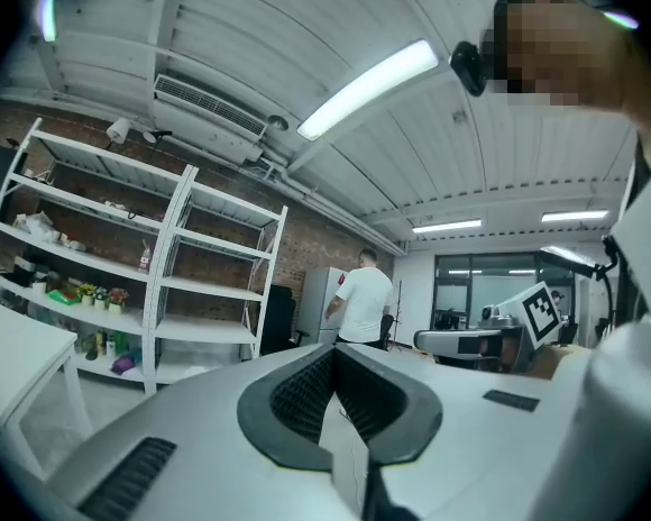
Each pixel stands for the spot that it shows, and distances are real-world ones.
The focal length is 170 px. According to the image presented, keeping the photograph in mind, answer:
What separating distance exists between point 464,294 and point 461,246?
3.983ft

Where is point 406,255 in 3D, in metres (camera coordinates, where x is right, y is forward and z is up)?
(2.334, 4.569, 0.150)

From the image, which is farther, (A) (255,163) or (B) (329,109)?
(A) (255,163)

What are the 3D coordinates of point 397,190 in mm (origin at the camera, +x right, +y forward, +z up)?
(1143, 2452, 1119)

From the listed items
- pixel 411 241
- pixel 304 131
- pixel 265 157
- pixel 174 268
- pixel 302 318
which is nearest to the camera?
pixel 304 131

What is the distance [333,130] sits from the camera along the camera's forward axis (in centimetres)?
146.8

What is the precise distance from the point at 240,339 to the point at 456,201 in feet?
11.017

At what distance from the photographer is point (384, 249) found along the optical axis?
4.419 meters

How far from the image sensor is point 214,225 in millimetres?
1836

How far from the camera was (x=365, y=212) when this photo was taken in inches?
133.78

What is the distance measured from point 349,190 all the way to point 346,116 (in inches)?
65.33

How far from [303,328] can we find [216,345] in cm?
117.2

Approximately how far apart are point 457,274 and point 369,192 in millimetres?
3188

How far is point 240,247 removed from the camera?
57.08 inches

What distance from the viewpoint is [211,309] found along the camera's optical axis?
1784 mm

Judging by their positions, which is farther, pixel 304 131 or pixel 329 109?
pixel 304 131

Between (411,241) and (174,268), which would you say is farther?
(411,241)

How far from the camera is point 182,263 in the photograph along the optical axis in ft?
5.235

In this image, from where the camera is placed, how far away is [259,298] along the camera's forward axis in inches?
61.35

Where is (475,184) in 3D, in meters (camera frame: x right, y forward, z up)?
(2.119, 1.809, 1.089)

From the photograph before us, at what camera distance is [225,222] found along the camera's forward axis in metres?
1.918

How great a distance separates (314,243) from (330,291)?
0.978 m

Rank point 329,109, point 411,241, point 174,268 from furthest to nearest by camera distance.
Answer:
point 411,241 > point 174,268 > point 329,109
